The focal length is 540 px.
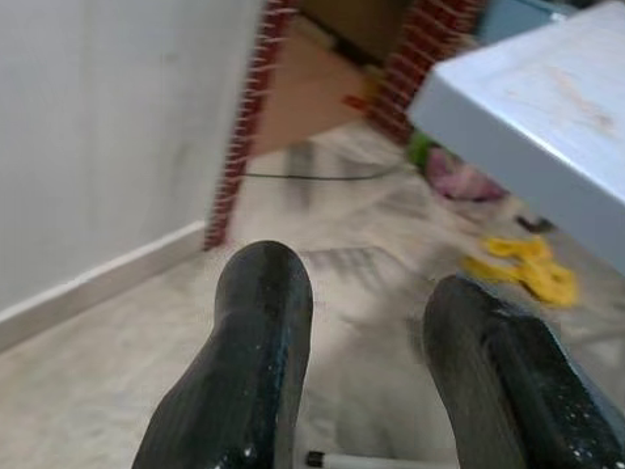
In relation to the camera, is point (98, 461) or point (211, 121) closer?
point (98, 461)

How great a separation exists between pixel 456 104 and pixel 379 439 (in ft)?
2.48

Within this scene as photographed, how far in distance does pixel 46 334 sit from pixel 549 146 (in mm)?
855

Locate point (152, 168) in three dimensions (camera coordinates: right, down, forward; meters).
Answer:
(-0.265, -0.109, 0.911)

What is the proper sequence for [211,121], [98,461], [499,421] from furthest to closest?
1. [211,121]
2. [98,461]
3. [499,421]

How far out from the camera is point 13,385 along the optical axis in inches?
33.53

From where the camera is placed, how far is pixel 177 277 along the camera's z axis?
3.574ft

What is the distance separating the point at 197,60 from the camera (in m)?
0.86

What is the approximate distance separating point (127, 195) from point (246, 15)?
13.79 inches

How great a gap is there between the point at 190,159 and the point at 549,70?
0.65 meters

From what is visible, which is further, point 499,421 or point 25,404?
point 25,404

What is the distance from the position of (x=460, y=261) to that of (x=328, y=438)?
2.256ft

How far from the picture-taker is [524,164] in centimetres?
37.7

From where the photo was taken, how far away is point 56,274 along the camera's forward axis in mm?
881

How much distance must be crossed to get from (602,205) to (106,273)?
82.5 cm

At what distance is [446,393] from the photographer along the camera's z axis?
0.304ft

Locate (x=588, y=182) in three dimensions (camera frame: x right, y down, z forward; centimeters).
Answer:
(18.6, -3.5, 35.5)

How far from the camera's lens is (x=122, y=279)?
1.00 meters

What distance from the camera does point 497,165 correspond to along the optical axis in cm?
38.9

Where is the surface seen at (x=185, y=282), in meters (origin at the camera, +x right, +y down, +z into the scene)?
(-0.254, 0.096, 1.087)

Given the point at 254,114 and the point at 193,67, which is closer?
the point at 193,67

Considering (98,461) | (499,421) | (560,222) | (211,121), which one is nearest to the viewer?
(499,421)

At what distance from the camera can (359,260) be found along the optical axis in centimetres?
133.4
